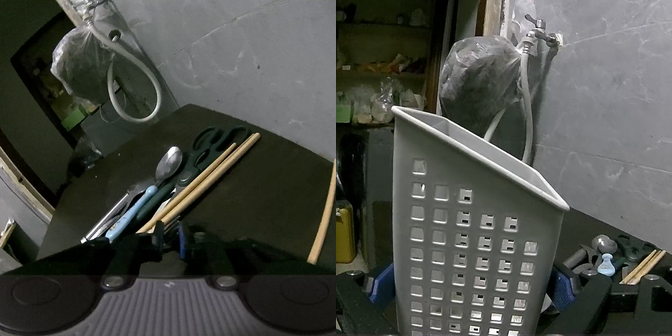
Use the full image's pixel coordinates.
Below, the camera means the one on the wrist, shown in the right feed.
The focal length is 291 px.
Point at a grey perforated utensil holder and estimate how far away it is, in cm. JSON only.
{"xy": [469, 234], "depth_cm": 11.4}
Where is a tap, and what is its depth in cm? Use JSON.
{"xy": [540, 32], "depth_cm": 70.9}
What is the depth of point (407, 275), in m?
0.120
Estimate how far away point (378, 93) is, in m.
1.900
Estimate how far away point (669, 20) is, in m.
0.391
